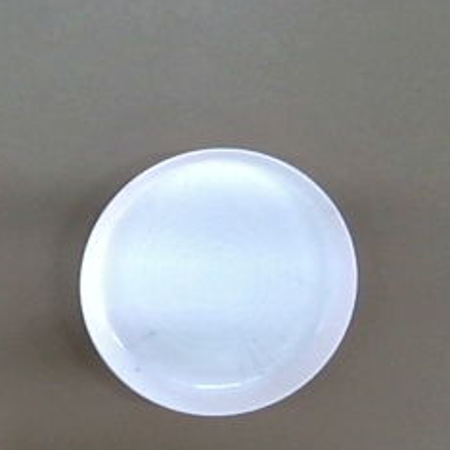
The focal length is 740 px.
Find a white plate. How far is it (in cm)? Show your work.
Pixel: (217, 274)
Edges: (81, 282), (357, 282)
Apparent span = 357 − 81 = 276 px
Real span ≈ 18.5 cm
Depth = focal length × real span ÷ apparent span = 740 × 18.5 ÷ 276 = 49.6 cm
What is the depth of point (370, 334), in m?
0.523
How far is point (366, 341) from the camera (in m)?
0.525
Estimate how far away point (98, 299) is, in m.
0.508
